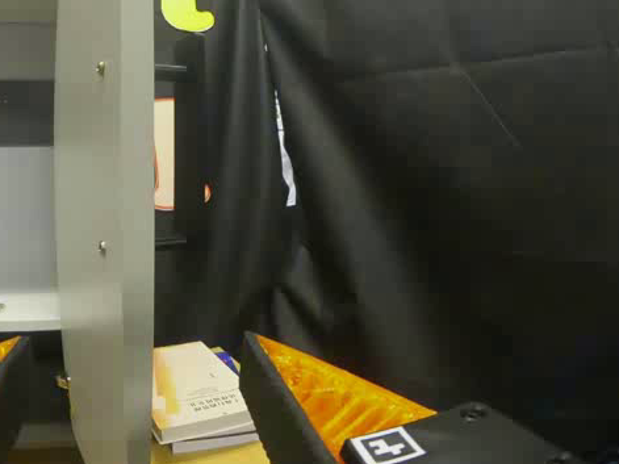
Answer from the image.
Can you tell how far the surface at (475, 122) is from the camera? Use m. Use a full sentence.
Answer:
The surface at (475, 122) sits 0.756 m from the camera.
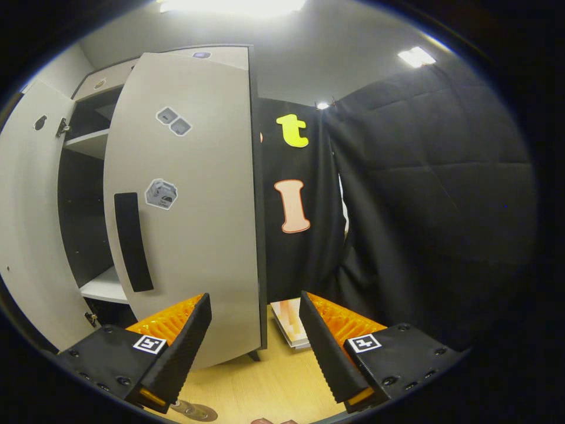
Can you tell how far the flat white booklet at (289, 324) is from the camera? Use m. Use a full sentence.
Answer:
The flat white booklet at (289, 324) sits 0.540 m from the camera.
